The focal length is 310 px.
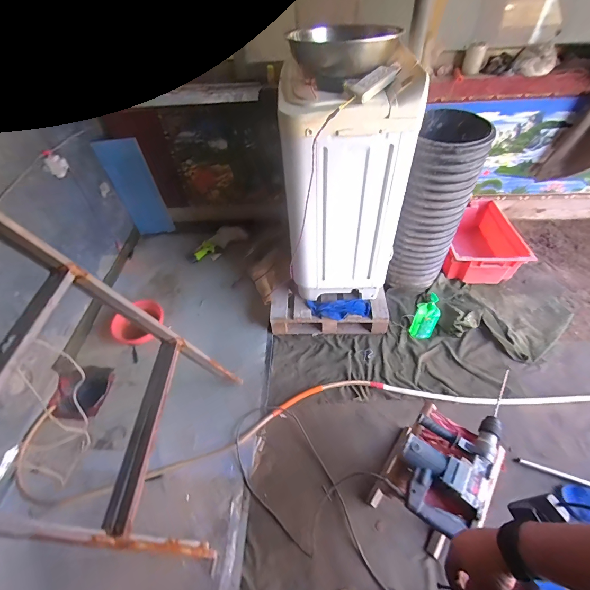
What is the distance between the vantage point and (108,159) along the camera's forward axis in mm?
1734

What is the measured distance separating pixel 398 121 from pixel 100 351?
5.154ft

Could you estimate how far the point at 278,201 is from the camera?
1.847m

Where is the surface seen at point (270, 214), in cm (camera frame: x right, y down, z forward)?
(-14.7, -49.1, 190.5)

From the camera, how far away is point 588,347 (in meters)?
1.280

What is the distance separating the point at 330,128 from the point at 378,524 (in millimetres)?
1249

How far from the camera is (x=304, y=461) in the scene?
115.1 cm

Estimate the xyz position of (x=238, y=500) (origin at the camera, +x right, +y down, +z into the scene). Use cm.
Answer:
(-20.2, 73.3, 111.3)

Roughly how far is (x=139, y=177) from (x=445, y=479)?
6.657 ft

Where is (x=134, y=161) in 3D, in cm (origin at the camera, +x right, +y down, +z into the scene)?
(-91.2, -75.8, 176.6)

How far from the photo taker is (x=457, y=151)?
1.055m

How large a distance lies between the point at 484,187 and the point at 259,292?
1.398 metres

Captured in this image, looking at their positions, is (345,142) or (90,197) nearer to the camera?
(345,142)

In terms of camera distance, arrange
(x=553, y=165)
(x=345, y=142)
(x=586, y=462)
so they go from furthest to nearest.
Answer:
(x=553, y=165)
(x=586, y=462)
(x=345, y=142)

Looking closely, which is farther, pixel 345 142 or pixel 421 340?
pixel 421 340

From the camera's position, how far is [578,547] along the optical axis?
0.335 m

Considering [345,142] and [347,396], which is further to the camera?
[347,396]

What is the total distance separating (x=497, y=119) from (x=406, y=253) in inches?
34.05

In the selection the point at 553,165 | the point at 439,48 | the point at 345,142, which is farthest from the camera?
the point at 553,165

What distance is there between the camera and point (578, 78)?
1375 millimetres

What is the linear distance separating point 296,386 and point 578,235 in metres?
1.740

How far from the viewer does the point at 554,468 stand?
1.052m

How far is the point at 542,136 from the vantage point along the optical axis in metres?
1.565
